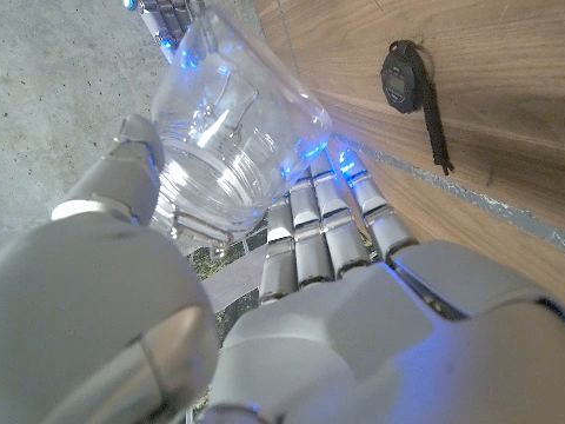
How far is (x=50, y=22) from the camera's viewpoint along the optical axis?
2.323 ft

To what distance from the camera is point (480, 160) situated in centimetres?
25.5

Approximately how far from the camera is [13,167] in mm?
803

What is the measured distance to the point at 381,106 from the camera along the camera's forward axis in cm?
38.7

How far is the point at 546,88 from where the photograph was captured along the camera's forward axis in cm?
17.8

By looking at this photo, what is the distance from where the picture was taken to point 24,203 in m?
0.844

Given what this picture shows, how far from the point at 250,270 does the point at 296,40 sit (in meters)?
0.556

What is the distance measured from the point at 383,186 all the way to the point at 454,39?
0.891 feet

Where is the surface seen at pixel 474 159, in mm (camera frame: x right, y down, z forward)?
(202, -50, 262)

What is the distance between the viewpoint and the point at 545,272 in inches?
9.09

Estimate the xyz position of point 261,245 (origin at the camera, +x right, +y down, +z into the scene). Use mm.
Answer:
(-62, 99, 850)

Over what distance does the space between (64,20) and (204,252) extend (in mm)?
673

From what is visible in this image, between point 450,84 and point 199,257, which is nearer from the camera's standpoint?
point 450,84

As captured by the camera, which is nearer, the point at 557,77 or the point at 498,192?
the point at 557,77

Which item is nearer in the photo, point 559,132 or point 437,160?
point 559,132

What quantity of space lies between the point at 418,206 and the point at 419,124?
12.5cm

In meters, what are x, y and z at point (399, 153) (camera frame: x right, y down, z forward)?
(0.179, -0.081, 0.390)

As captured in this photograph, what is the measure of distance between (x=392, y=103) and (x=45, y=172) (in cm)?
96.5

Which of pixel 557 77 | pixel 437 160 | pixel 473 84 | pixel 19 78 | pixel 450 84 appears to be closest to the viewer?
pixel 557 77

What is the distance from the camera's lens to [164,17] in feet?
0.994

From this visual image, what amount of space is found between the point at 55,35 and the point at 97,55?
8.4cm

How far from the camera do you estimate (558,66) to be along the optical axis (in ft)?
0.551

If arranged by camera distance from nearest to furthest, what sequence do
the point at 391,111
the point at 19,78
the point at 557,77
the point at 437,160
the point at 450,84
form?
the point at 557,77
the point at 450,84
the point at 437,160
the point at 391,111
the point at 19,78
